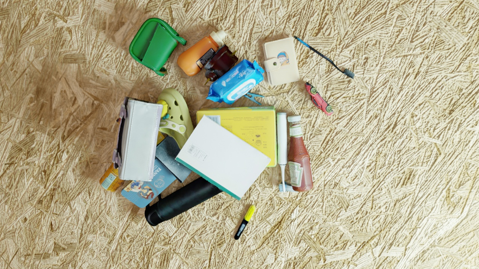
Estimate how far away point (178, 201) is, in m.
0.959
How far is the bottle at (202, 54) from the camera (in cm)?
90.2
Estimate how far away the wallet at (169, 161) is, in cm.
95.1
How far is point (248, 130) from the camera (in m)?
0.896
